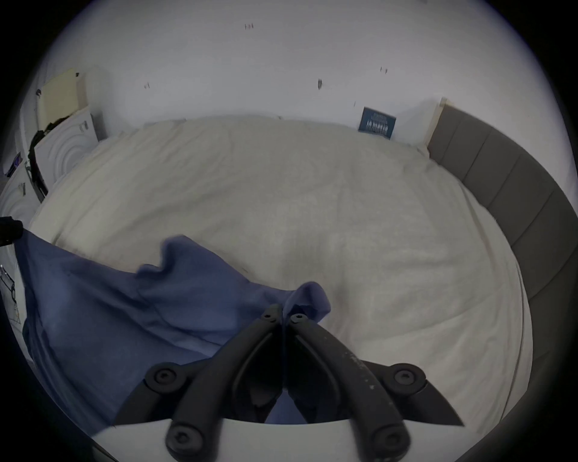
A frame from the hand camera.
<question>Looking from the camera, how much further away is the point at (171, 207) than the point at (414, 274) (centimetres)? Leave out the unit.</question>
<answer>3.6</answer>
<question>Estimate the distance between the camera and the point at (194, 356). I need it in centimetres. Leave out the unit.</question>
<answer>10.4</answer>
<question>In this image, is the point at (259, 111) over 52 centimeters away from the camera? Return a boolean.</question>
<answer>true</answer>
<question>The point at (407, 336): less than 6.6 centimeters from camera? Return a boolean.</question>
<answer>false</answer>
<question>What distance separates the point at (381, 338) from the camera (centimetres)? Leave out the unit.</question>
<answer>12.8</answer>
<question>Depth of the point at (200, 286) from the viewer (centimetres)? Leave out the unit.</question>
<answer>14.0</answer>
